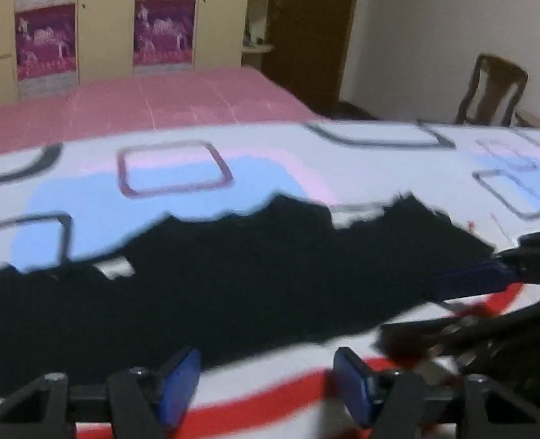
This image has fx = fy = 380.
From where this photo was taken, how far away is the spot at (412, 119), in feet? Digits only.
9.4
Point to a wooden chair.
(493, 91)
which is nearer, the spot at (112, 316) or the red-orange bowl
Red-orange bowl not found
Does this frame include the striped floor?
No
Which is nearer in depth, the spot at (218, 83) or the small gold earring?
Not in this picture
